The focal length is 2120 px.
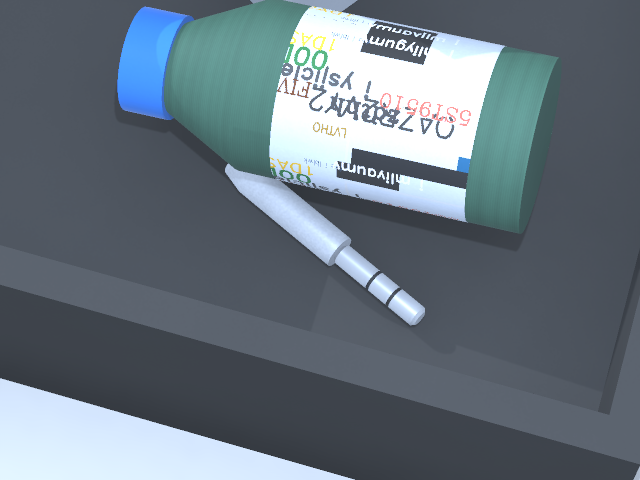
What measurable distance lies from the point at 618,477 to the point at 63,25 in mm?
225

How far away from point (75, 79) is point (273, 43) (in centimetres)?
8.1

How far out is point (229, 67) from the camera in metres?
0.573

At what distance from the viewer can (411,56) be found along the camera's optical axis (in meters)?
0.567

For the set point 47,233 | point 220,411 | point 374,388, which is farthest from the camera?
point 47,233

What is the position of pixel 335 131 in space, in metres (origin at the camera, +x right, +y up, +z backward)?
(0.004, 0.029, -0.567)

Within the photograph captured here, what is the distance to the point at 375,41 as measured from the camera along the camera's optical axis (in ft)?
1.873

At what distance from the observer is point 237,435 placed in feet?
1.889

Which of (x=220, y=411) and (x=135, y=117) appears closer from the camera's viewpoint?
(x=220, y=411)

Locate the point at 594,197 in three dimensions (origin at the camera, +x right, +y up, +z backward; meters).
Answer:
(0.079, 0.012, -0.612)

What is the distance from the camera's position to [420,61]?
566 mm

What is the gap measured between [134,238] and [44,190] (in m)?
0.030

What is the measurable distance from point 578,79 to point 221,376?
15.9cm

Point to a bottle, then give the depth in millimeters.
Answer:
(353, 105), 564 millimeters

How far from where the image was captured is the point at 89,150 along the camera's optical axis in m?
0.617

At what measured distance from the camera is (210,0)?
0.638m

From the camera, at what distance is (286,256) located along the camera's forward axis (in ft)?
1.982
